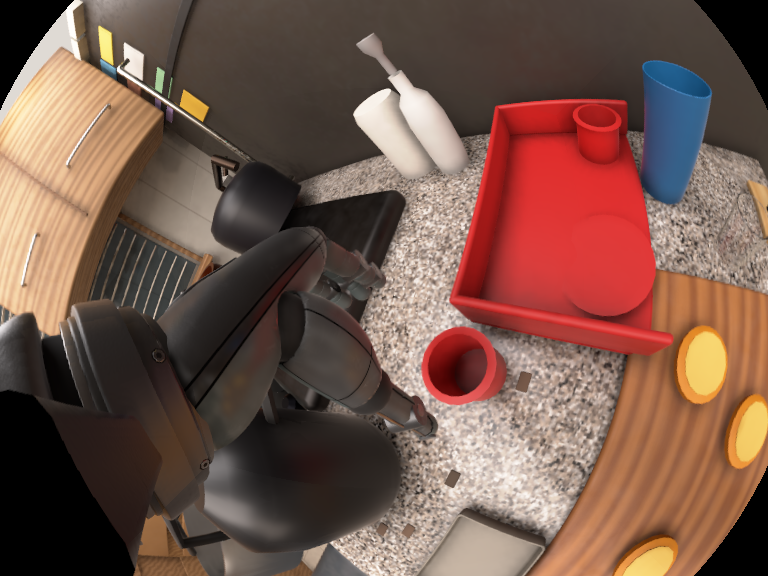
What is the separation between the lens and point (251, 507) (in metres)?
0.152

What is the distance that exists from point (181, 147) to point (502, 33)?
61.54 inches

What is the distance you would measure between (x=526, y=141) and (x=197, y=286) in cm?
54.5

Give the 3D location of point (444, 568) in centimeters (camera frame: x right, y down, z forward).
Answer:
(8.8, 40.7, 19.9)

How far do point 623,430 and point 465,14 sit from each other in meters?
0.632

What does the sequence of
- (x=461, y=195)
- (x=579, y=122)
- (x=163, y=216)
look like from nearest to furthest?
(x=579, y=122) → (x=461, y=195) → (x=163, y=216)

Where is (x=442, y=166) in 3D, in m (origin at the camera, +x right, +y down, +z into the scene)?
(0.123, -0.255, 0.484)

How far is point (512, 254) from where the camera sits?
0.335m

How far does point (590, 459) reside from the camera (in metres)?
0.183

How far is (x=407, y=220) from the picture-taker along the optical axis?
1.703ft

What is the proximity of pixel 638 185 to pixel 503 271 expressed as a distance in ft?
0.922

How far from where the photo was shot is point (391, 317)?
44.7 centimetres

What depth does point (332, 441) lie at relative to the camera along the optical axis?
261mm

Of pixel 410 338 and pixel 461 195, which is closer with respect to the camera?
pixel 410 338

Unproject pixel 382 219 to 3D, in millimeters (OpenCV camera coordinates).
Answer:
(-3, -139, 505)

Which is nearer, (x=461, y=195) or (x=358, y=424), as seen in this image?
(x=358, y=424)

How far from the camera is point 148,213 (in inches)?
35.74

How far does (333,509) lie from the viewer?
19.5 centimetres

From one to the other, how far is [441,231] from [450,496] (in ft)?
1.436

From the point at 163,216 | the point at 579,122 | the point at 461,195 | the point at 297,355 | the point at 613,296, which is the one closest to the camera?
the point at 297,355

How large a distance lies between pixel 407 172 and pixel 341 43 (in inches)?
13.52

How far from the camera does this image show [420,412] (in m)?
0.137
